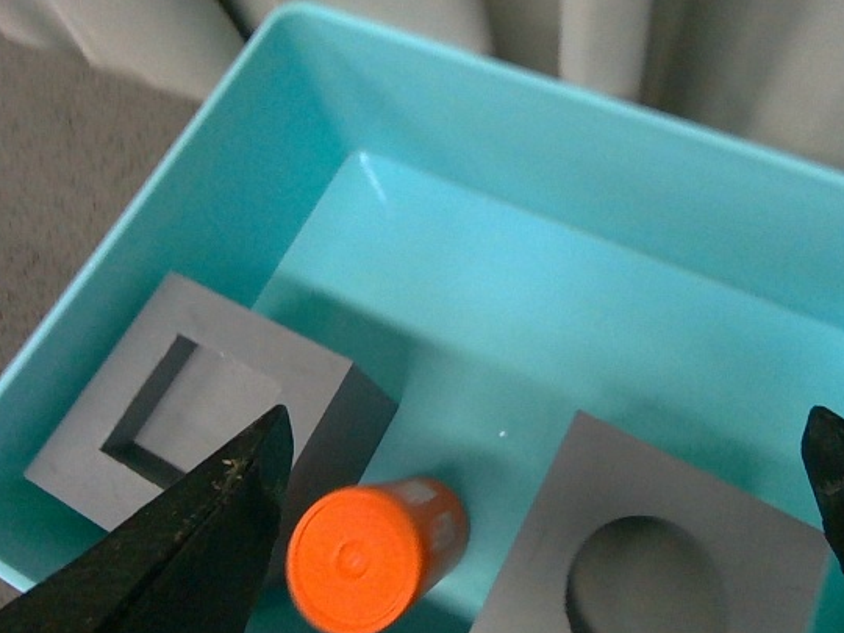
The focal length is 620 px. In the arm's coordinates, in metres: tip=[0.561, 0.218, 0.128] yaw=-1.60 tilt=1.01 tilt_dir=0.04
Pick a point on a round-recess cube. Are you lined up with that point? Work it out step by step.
Round-recess cube: pixel (608, 488)
Spot straight below the gripper: (544, 514)
Gap right in the picture ≈ 0.022 m
Gap up in the picture ≈ 0.008 m
Picture right, in the arm's axes = (cos(yaw), sin(yaw)) = (cos(-1.60), sin(-1.60)) = (-0.029, -1.000)
Picture up, in the arm's axes = (-sin(yaw), cos(yaw)) = (1.000, -0.029)
Move = gap right × picture right + gap up × picture up = 0.022 × (-0.029, -1.000) + 0.008 × (1.000, -0.029) = (0.007, -0.022) m
New position = tip + move = (0.561, 0.218) + (0.007, -0.022) = (0.568, 0.196) m
Distance to move = √(0.007² + (-0.022)²) = 0.023 m
Lined up (within 0.02 m)? 0.023 ≥ 0.02, so no
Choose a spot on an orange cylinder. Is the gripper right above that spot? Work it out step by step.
Orange cylinder: pixel (357, 565)
Spot straight below the gripper: (544, 514)
Gap right in the picture ≈ -0.060 m
Gap up in the picture ≈ -0.016 m
Picture right, in the arm's axes = (cos(yaw), sin(yaw)) = (cos(-1.60), sin(-1.60)) = (-0.029, -1.000)
Picture up, in the arm's axes = (-sin(yaw), cos(yaw)) = (1.000, -0.029)
Move = gap right × picture right + gap up × picture up = -0.060 × (-0.029, -1.000) + (-0.016) × (1.000, -0.029) = (-0.014, 0.060) m
New position = tip + move = (0.561, 0.218) + (-0.014, 0.060) = (0.547, 0.278) m
Distance to move = √((-0.014)² + 0.060²) = 0.062 m
Lined up (within 0.02 m)? 0.062 ≥ 0.02, so no
